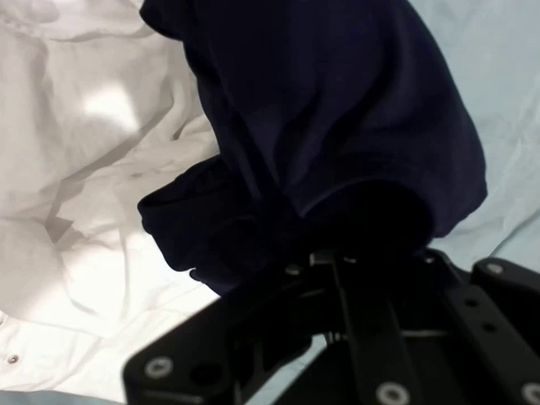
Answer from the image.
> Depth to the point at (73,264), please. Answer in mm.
355 mm
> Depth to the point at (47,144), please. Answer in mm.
336 mm
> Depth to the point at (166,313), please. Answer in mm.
479 mm
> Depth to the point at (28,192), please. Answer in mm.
337 mm
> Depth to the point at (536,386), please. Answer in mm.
68 mm
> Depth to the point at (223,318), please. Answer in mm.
100 mm
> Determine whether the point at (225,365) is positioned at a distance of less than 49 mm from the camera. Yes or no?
no
